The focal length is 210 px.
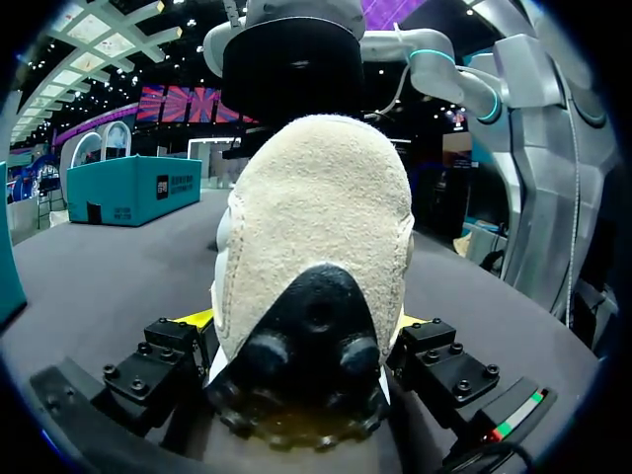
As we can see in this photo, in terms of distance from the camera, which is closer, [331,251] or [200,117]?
[331,251]

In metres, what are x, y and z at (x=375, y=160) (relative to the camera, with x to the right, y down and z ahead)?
(0.023, -0.027, 0.068)

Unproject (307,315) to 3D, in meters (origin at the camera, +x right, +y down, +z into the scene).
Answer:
(-0.001, 0.022, 0.057)

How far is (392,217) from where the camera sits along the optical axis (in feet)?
0.222

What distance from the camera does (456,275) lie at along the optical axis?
0.242m

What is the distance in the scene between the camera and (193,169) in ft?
1.784

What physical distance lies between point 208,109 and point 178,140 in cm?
112.8

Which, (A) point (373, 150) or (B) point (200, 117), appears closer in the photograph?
(A) point (373, 150)

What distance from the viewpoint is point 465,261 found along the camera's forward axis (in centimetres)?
29.8

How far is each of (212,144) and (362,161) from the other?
227.70 inches

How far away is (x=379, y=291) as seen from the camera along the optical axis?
0.207 ft

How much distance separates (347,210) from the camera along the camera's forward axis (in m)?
0.066

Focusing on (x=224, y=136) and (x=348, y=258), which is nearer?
(x=348, y=258)

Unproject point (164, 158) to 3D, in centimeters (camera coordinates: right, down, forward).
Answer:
(-33.2, -17.9, 37.0)

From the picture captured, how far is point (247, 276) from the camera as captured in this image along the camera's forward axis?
6.3 cm

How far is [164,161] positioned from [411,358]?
0.531m

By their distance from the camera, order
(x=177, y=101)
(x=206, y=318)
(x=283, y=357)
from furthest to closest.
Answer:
(x=177, y=101), (x=206, y=318), (x=283, y=357)

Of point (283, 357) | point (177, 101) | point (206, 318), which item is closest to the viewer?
point (283, 357)

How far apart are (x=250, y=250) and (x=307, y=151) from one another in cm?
3.8

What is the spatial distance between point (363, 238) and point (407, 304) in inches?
5.80

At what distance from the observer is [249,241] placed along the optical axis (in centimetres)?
6.5

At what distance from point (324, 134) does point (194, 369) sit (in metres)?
0.103

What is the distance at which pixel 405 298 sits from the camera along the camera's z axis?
0.605 feet
